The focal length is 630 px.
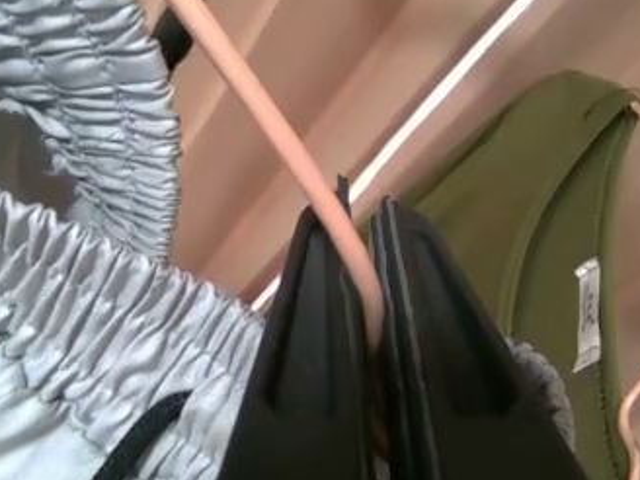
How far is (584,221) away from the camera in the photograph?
1.170 feet

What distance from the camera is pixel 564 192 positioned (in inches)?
14.90

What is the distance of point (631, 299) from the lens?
547mm

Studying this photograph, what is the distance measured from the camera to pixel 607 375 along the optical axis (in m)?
0.312

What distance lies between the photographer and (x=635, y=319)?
0.556 m

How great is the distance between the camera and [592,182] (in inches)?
14.41

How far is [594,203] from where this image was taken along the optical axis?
0.359 metres

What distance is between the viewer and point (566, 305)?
340mm

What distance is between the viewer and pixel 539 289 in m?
0.359
